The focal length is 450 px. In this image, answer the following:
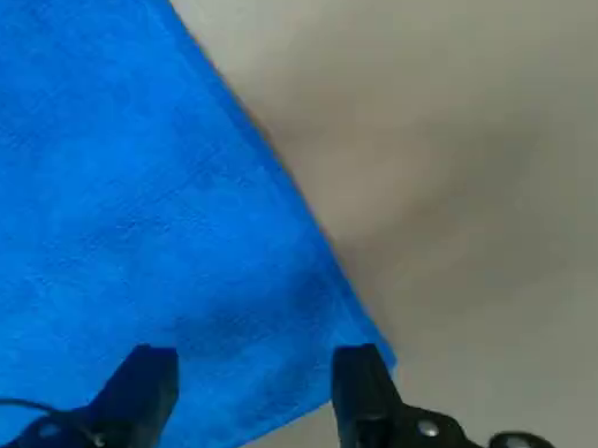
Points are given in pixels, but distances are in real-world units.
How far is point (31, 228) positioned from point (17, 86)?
5.0 centimetres

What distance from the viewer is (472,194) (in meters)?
0.165

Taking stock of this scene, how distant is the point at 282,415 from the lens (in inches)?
7.49

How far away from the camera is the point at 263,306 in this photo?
0.174m

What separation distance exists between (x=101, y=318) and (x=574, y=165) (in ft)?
0.613

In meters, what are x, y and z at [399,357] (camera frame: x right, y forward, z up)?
(0.042, 0.187, -0.056)

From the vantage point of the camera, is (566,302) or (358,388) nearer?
(358,388)

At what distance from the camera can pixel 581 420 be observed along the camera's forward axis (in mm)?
201

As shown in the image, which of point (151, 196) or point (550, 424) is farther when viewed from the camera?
point (550, 424)

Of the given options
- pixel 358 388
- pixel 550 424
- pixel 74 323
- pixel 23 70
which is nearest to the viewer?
pixel 358 388

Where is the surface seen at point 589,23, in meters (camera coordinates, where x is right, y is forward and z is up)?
(0.096, 0.148, 0.066)

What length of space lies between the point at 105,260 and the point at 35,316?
0.127 feet

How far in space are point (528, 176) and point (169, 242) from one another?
13.4 centimetres

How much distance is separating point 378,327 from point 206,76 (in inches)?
4.58

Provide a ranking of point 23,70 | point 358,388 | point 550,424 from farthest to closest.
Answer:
1. point 550,424
2. point 23,70
3. point 358,388

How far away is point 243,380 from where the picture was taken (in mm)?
184

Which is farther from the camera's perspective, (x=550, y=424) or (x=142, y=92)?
(x=550, y=424)

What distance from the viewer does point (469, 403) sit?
0.642 ft

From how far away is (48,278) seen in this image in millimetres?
166

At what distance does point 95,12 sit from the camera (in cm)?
13.8

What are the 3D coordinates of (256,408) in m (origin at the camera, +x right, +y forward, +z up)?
(-0.018, 0.188, -0.078)

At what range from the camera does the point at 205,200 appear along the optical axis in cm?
15.9

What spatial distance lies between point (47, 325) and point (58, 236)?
0.039m
